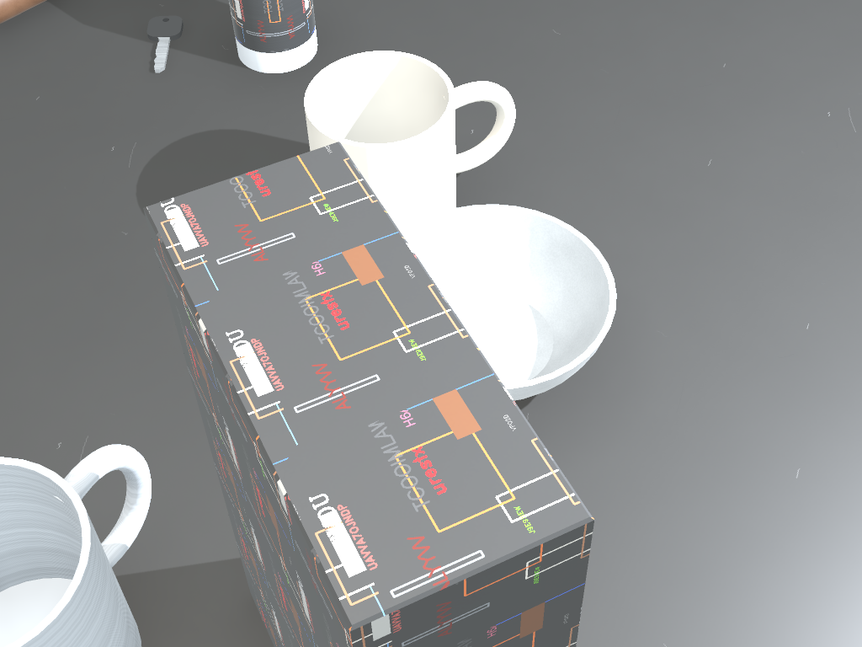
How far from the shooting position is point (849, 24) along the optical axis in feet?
2.482

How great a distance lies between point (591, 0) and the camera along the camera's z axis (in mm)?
778

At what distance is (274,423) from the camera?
0.967 feet

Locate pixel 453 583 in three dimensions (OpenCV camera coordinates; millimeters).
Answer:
(5, 56, 267)

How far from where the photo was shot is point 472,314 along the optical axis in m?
0.606

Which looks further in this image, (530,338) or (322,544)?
(530,338)

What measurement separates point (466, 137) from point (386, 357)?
1.336 ft

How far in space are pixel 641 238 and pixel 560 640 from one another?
0.357m

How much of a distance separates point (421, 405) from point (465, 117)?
43.4 centimetres

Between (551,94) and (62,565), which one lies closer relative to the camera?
(62,565)

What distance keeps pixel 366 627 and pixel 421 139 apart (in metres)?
0.354

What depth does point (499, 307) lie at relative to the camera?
23.98 inches

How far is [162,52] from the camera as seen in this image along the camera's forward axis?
749 millimetres

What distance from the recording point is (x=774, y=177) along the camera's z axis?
670 millimetres

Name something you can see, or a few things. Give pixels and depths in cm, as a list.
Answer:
- mug (55, 553): 50.1 cm

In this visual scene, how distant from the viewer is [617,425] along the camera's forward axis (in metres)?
0.566

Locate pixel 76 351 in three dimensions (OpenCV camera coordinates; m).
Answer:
(-0.173, 0.014, 0.602)

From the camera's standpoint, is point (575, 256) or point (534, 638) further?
point (575, 256)
